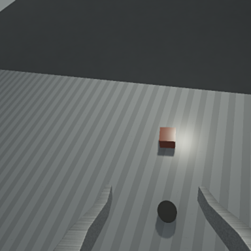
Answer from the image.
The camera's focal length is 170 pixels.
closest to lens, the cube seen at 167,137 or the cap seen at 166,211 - the cap
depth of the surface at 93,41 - 218.2 cm
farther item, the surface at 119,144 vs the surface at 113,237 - the surface at 119,144
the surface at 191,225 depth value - 29.5 cm
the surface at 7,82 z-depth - 70.7 cm
